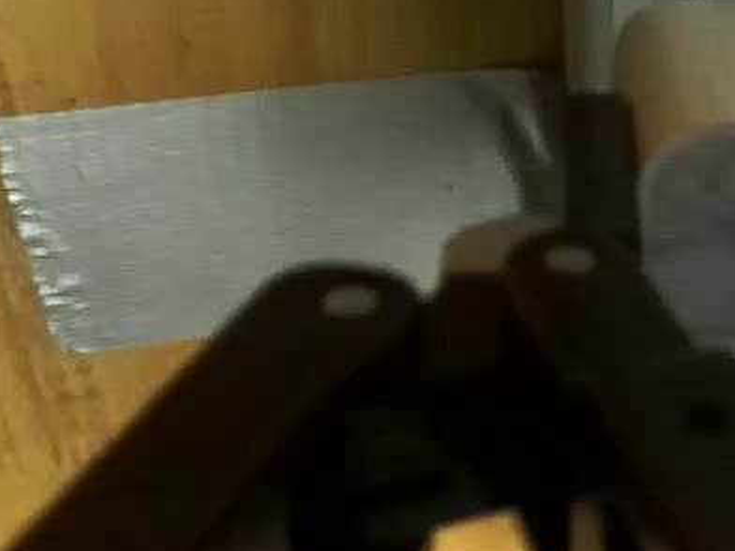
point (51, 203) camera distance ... 23.9 centimetres
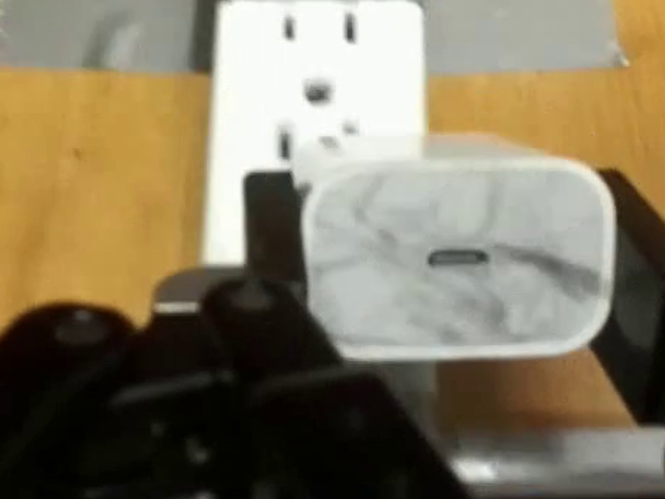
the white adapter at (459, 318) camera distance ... 15.1 centimetres
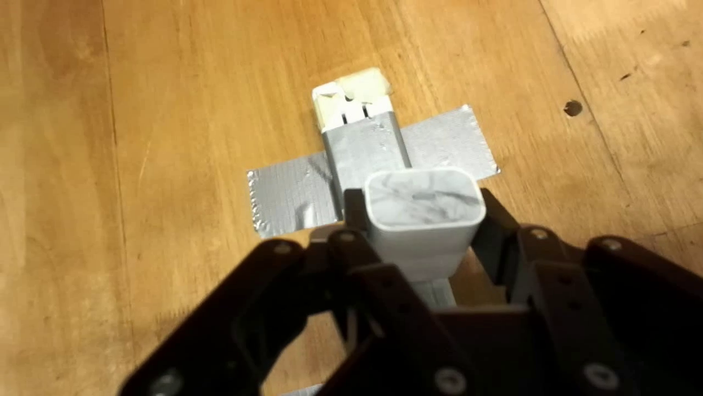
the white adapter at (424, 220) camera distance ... 14.5 centimetres
